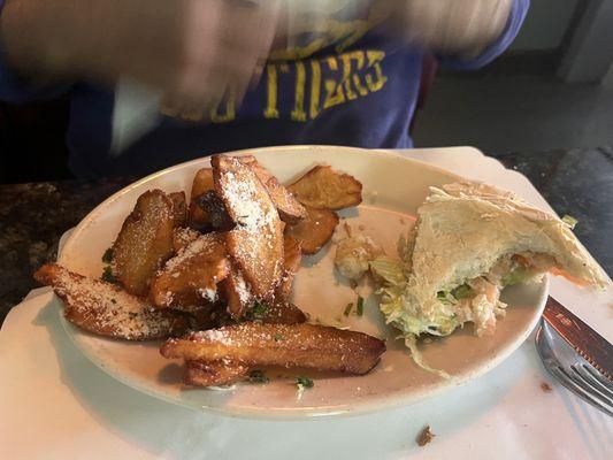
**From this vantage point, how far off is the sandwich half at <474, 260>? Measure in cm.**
about 52.4 cm

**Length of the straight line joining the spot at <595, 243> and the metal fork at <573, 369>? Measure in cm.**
about 14.8 cm

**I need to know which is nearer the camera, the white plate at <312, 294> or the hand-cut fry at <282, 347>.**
the hand-cut fry

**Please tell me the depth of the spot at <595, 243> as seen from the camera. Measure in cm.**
about 64.6 cm

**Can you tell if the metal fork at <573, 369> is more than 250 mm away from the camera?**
yes

